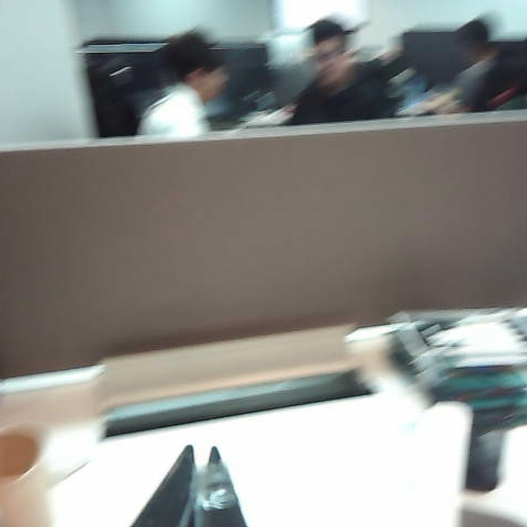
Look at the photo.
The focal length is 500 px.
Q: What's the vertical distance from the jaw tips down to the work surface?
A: 14 in
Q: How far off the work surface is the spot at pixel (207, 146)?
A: 13 in
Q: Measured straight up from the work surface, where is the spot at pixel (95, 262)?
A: 7 in
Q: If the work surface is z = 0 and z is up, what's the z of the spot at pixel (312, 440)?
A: 0 in
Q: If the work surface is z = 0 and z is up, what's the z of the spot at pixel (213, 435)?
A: 0 in
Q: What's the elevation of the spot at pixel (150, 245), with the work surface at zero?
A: 8 in
